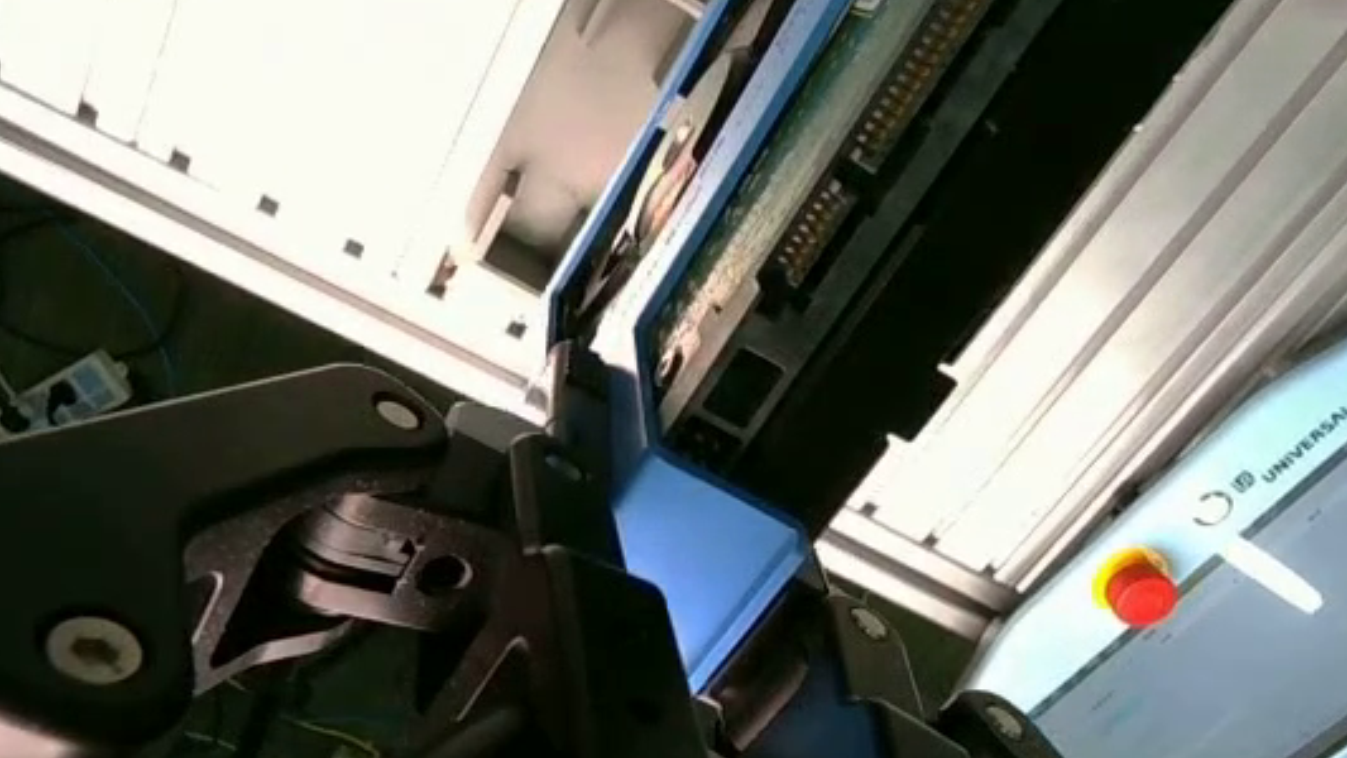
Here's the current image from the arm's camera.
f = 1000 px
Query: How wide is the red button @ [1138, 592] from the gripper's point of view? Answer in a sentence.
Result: My estimate is 3.1 cm.
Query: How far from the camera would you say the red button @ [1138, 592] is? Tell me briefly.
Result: 46.8 cm from the camera.
